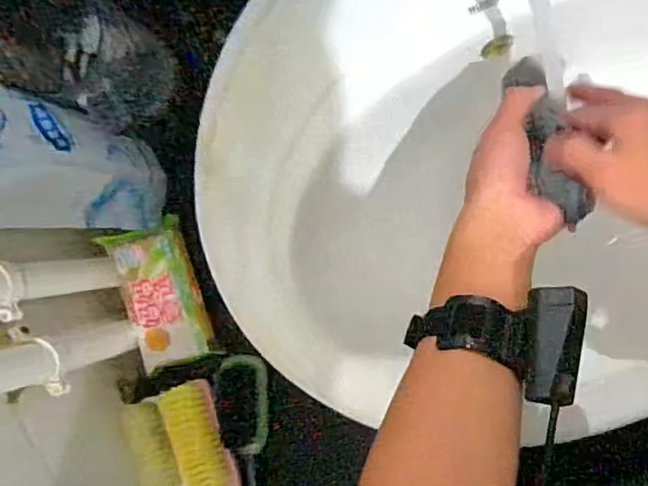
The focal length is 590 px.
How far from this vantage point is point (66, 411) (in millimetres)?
479

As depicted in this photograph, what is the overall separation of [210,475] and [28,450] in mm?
129

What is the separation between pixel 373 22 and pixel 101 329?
0.324 meters

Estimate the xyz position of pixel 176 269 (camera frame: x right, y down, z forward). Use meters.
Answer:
(-0.110, 0.026, 0.516)

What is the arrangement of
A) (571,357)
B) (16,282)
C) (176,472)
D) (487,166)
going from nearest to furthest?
(571,357) → (487,166) → (16,282) → (176,472)

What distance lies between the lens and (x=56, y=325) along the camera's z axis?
0.487 m

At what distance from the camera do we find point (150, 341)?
51.4 cm

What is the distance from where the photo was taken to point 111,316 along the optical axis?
540mm

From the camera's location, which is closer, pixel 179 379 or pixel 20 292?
pixel 20 292

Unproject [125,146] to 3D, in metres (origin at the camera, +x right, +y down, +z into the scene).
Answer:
(-0.135, -0.064, 0.495)

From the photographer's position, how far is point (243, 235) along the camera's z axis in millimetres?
503

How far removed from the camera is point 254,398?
1.686 feet

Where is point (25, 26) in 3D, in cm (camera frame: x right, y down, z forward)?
(-19.6, -14.4, 50.6)

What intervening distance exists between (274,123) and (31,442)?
28.3cm

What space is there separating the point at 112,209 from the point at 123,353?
13.4 cm

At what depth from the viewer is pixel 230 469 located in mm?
504

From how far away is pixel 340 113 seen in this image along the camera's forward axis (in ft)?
1.659

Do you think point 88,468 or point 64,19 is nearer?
point 88,468

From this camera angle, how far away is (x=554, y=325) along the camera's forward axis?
329mm

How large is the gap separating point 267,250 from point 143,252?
0.314 ft

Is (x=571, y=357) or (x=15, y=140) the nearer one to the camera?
(x=571, y=357)

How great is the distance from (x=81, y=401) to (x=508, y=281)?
334 millimetres

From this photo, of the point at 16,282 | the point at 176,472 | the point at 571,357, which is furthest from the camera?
the point at 176,472
